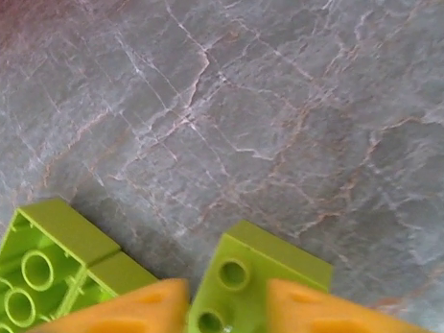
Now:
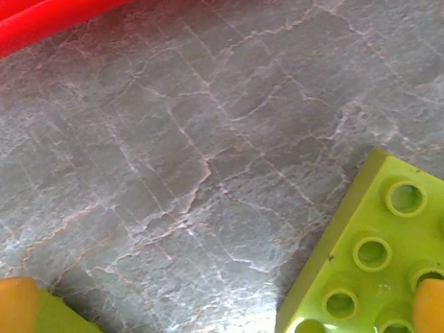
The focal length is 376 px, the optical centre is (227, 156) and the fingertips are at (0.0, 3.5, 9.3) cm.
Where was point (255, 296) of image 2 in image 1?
[260, 187]
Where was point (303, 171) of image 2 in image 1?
[299, 46]
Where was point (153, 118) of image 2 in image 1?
[155, 18]
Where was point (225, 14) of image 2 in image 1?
out of view
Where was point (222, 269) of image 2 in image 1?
[226, 161]
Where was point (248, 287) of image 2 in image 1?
[253, 178]
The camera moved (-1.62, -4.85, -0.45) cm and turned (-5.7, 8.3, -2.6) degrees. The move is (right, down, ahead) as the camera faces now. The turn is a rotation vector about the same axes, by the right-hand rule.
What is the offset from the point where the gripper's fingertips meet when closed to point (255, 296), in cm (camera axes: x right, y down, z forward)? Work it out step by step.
In image 1: (260, 187)
Lens distortion: small
Corrected for the turn = (260, 187) rotated by (5.7, -8.3, 2.6) degrees = (205, 150)
Shift in y = 150 − 296 = -146 px
Pixels from centre = 150 − 156 = -6 px
Depth = (focal length × move down − pixels from centre × move ahead) ÷ shift = (376 × (-4.85) − (-6) × (-0.45)) ÷ (-146) = (-1823.6 − 2.7) ÷ (-146) = -1826.3 ÷ (-146) = 12.5 cm
Right of the camera = (x − centre x) × depth ÷ focal length = (255 − 227) × 12.5 ÷ 376 = 0.9 cm
Down from the camera = (y − centre y) × depth ÷ focal length = (296 − 156) × 12.5 ÷ 376 = 4.7 cm
From the fingertips = (right, down, depth) − fingertips = (0.9, 4.7, 12.5) − (0.0, 3.5, 9.3) = (0.9, 1.2, 3.2) cm
If I closed now, would that point be between the fingertips? no
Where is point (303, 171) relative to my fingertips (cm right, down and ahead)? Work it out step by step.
In image 1: (299, 46)
Lens distortion: small
Corrected for the turn = (299, 46) rotated by (5.7, -8.3, 2.6) degrees = (251, 9)
Shift in y = 9 − 171 = -162 px
Pixels from centre = 9 − 156 = -147 px
Depth = (focal length × move down − pixels from centre × move ahead) ÷ shift = (376 × (-4.85) − (-147) × (-0.45)) ÷ (-162) = (-1823.6 − 66.15) ÷ (-162) = -1889.75 ÷ (-162) = 11.7 cm
Right of the camera = (x − centre x) × depth ÷ focal length = (303 − 227) × 11.7 ÷ 376 = 2.4 cm
Down from the camera = (y − centre y) × depth ÷ focal length = (171 − 156) × 11.7 ÷ 376 = 0.5 cm
From the fingertips = (right, down, depth) − fingertips = (2.4, 0.5, 11.7) − (0.0, 3.5, 9.3) = (2.4, -3.0, 2.4) cm
If I closed now, would that point be between the fingertips? no
